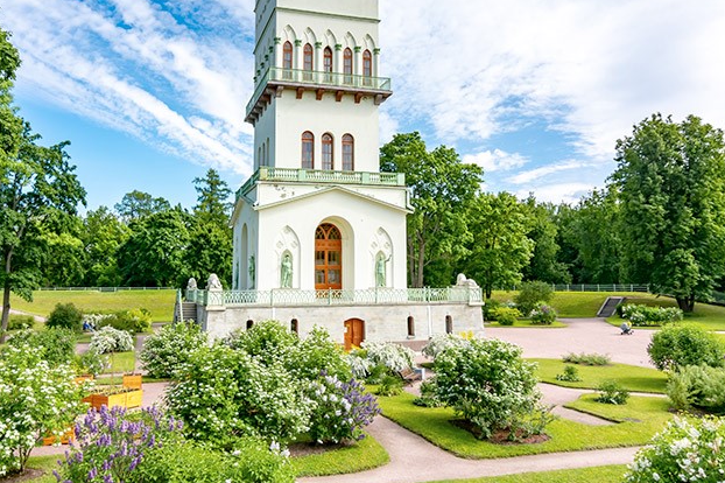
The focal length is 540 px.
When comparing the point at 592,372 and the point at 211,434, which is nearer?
the point at 211,434

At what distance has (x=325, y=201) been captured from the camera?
27.5 m

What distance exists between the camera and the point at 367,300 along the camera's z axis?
26.3m

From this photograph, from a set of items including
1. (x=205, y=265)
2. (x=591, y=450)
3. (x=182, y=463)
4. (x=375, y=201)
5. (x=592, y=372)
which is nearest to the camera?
(x=182, y=463)

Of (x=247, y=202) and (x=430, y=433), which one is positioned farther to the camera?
(x=247, y=202)

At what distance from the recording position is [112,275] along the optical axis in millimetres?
57128

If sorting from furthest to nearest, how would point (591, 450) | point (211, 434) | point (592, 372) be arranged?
1. point (592, 372)
2. point (591, 450)
3. point (211, 434)

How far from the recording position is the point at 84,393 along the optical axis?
378 inches

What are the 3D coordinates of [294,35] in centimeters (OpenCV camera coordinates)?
(-385, -1154, 2908)

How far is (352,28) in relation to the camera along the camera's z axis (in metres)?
30.3

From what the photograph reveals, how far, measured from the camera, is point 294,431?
10.4 metres

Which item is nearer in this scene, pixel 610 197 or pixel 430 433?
pixel 430 433

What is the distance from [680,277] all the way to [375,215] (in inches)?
972

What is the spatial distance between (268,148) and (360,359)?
52.6ft

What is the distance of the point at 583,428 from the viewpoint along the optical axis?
1305cm

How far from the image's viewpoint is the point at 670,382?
1578cm

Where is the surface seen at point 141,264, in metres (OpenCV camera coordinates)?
(-20.88, 2.12, 49.04)

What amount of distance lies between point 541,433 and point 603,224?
49.7m

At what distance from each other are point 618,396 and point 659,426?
8.33 feet

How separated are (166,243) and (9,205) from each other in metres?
19.6

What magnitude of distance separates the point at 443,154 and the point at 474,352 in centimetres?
2574

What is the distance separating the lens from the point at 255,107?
103 feet

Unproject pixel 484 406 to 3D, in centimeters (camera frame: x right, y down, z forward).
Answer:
(263, 360, 1233)
